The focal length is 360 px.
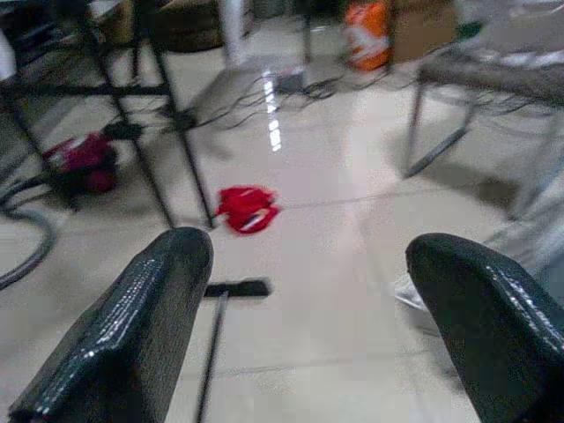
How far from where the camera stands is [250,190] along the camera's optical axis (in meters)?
1.209

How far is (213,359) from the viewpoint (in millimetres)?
847

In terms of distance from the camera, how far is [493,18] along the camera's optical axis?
861 mm

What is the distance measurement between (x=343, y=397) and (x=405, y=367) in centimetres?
15.8

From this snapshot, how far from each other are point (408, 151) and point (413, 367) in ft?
2.248

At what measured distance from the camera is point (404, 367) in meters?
0.800

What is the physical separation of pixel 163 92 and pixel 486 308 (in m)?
0.926

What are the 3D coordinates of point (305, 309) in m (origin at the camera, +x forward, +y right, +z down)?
(0.918, 0.051, 0.254)

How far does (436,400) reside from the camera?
0.745m

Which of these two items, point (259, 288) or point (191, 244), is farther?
point (259, 288)

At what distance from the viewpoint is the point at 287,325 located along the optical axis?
2.930 feet

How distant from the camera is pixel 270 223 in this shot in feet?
3.805

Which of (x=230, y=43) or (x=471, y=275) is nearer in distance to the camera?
(x=471, y=275)

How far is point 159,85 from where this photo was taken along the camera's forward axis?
2.846ft

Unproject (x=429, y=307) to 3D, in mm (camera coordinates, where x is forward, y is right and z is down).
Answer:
(96, 39, 26)

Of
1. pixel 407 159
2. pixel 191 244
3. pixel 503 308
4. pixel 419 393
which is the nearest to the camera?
pixel 503 308

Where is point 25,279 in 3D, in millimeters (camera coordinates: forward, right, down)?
(1088, -807, 210)

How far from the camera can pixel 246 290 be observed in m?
0.953

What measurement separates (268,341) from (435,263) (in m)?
0.841

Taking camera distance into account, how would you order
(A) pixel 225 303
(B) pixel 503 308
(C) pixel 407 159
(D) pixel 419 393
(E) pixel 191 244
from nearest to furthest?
(B) pixel 503 308, (E) pixel 191 244, (D) pixel 419 393, (A) pixel 225 303, (C) pixel 407 159

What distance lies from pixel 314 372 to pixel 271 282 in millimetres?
267

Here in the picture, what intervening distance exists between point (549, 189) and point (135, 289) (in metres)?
1.400

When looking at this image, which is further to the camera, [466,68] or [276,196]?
[276,196]
